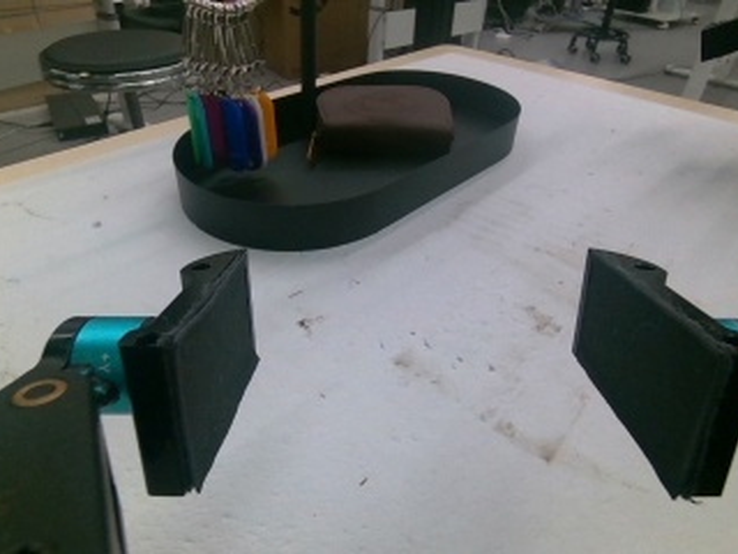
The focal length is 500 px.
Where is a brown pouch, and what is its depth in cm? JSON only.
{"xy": [379, 121], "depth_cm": 37.6}
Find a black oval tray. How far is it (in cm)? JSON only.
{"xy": [291, 206], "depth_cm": 26.7}
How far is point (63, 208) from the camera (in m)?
0.312
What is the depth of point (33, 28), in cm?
145.3
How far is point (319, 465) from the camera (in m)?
0.181
